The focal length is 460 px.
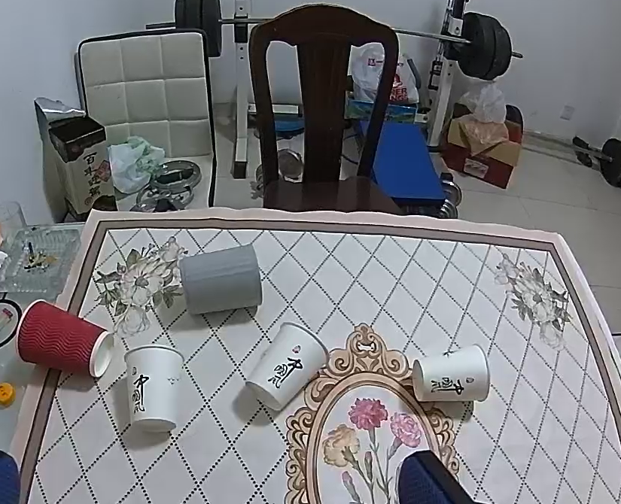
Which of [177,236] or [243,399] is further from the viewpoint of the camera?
[177,236]

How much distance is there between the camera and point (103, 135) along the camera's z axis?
103.7 centimetres

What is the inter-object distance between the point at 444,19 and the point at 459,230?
1814 millimetres

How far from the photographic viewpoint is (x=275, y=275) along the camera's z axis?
67.1 cm

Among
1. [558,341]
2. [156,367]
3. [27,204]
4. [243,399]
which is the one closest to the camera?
[156,367]

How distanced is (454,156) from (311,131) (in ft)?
3.957

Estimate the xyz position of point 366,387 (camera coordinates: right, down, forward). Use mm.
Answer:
(74, 164, 554)

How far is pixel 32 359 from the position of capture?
476 mm

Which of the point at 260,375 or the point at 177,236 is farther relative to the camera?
the point at 177,236

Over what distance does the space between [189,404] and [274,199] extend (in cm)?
92.1

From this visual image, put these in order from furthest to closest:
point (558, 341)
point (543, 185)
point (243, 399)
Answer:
1. point (543, 185)
2. point (558, 341)
3. point (243, 399)

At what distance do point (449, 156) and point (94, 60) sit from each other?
66.99 inches

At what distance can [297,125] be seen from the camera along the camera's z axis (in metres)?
2.311

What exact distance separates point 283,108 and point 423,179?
97.6 centimetres

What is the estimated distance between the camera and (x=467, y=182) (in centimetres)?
222.2

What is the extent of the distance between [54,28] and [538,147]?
8.807ft

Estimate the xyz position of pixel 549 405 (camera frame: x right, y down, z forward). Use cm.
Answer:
(34.5, 19.4, 56.2)

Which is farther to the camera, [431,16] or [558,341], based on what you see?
[431,16]

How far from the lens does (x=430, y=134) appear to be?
228.8 cm

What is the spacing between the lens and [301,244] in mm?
723

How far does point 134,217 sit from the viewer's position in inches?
28.94

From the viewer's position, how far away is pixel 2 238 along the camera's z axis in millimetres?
640

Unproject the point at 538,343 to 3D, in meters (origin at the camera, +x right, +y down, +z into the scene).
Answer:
(0.354, 0.123, 0.637)
